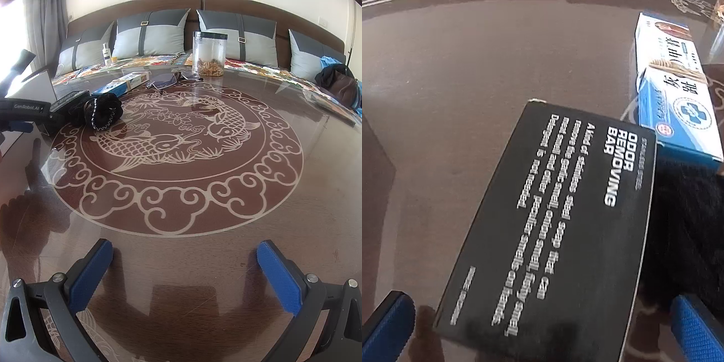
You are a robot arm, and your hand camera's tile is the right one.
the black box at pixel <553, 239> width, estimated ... 5.7 cm
